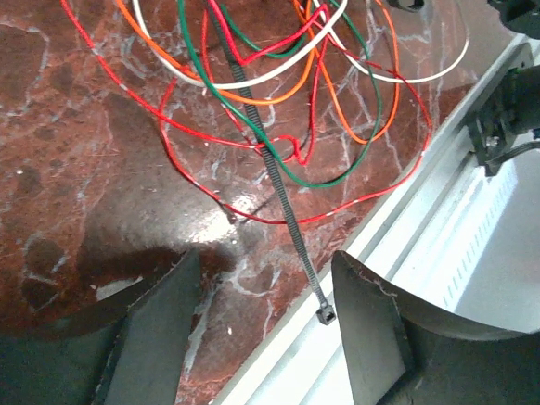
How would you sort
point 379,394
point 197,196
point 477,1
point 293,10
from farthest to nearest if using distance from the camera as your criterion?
1. point 477,1
2. point 293,10
3. point 197,196
4. point 379,394

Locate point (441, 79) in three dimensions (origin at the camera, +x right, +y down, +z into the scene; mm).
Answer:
(142, -102, 302)

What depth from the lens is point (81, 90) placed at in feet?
0.418

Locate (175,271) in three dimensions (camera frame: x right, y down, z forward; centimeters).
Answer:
(-3.0, 2.2, 11.5)

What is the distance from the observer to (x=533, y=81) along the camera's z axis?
346 millimetres

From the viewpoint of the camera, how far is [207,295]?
0.515 feet

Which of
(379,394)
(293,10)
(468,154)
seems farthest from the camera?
(468,154)

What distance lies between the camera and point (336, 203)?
0.213 meters

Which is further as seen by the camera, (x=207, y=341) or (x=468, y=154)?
(x=468, y=154)

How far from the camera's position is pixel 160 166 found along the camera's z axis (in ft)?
0.477

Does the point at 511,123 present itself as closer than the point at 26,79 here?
No

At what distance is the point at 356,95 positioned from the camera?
0.229 m

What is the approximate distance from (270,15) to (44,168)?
13.0cm

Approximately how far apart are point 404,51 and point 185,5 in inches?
6.94

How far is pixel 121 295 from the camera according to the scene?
0.308 ft

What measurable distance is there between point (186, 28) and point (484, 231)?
31.6cm

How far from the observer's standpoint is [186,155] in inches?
6.01

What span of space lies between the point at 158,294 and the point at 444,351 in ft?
0.226

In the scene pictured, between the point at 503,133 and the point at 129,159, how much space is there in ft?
1.131

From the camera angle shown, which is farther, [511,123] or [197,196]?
[511,123]

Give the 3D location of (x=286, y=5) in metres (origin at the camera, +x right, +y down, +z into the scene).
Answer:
(0.009, -0.104, 0.193)

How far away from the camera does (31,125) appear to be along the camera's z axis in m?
0.117

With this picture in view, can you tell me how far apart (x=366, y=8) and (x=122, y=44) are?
0.554 ft
